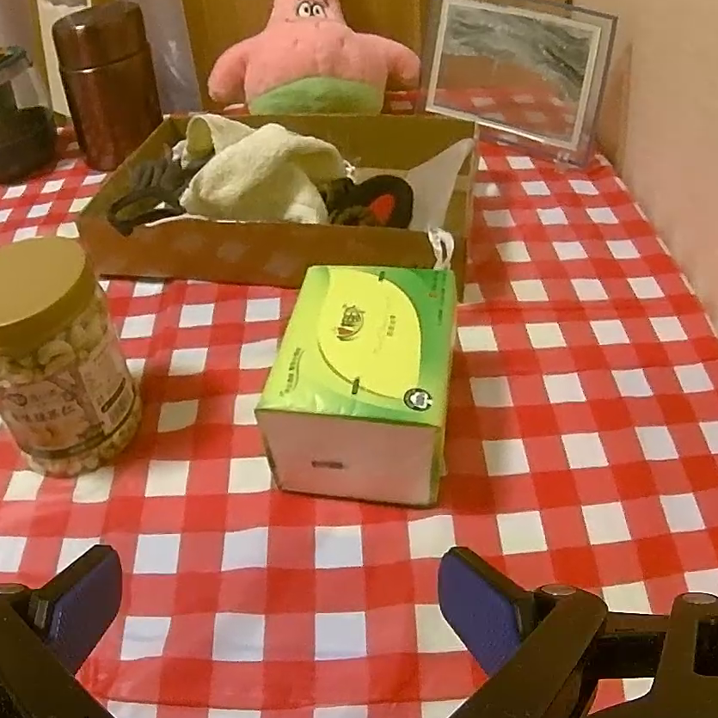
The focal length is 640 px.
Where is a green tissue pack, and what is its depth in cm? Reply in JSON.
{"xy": [360, 377], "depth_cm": 33.6}
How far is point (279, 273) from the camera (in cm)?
52.1
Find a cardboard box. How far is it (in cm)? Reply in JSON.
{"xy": [248, 256], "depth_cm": 51.5}
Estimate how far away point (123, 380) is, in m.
0.43
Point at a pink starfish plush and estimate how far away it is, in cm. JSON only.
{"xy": [313, 50], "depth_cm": 62.0}
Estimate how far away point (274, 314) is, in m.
0.51
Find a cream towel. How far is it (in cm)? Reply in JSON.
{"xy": [257, 170], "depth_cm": 49.5}
